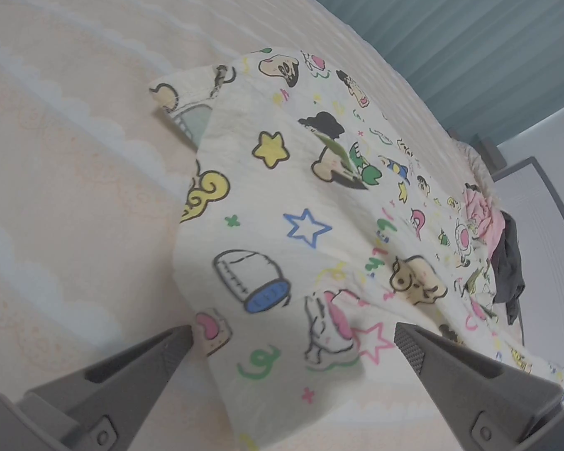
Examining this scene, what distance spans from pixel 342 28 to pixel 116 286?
0.943 m

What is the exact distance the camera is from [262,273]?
104 millimetres

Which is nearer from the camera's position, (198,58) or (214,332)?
(214,332)

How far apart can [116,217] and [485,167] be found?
4.985 ft

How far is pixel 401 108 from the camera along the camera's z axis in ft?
1.524

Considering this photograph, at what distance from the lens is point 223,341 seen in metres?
0.087

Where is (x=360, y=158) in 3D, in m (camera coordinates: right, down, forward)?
(0.076, -0.066, 0.196)

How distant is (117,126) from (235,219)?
0.280 feet

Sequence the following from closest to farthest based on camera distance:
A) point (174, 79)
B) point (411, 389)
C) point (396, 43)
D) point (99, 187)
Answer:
point (99, 187) < point (174, 79) < point (411, 389) < point (396, 43)

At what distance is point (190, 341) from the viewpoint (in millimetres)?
82

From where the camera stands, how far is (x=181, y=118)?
0.369ft

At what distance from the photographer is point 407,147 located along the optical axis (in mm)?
316

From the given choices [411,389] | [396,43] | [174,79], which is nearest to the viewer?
[174,79]

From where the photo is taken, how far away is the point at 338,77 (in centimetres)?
22.8

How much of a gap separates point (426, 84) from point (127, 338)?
164.7 cm

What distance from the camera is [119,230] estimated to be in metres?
0.082

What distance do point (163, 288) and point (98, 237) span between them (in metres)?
0.036

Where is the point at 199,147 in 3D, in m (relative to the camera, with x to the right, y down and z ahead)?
(-0.048, -0.045, 0.118)

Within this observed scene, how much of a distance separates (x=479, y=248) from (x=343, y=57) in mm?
466

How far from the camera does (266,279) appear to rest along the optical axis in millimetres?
103

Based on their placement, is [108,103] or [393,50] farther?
[393,50]

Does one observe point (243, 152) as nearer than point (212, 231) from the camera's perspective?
No

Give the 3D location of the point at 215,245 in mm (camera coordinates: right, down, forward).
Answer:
(-32, 10, 102)
